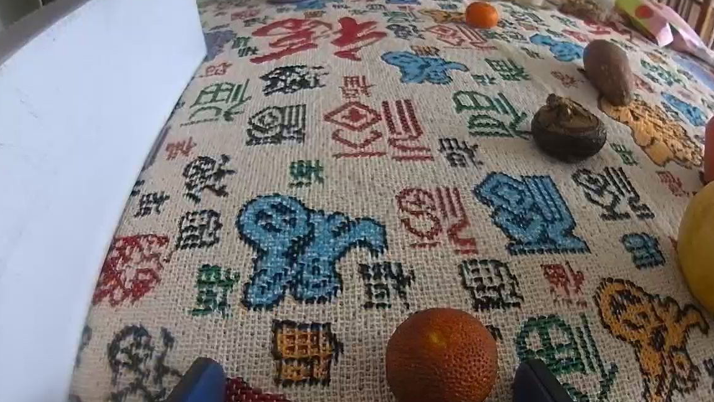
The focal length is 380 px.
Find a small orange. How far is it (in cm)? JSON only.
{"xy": [441, 367], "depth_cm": 9.2}
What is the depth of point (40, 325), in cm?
9.5
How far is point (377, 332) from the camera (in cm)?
12.4
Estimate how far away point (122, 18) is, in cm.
14.0
